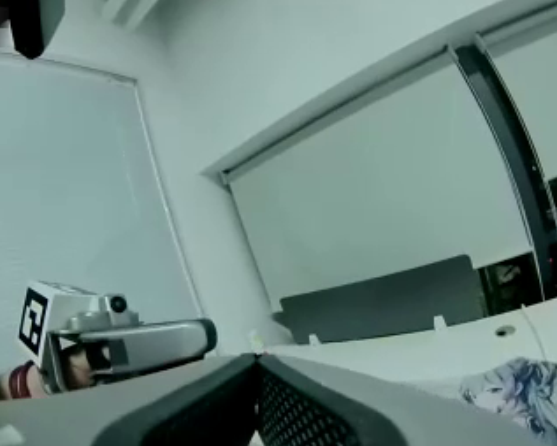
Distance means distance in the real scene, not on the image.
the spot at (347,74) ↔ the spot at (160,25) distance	57.5 inches
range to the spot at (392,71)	38.5 inches
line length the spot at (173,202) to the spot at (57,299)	43.4 inches
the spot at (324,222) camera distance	48.7 inches
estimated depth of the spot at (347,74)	37.6 inches
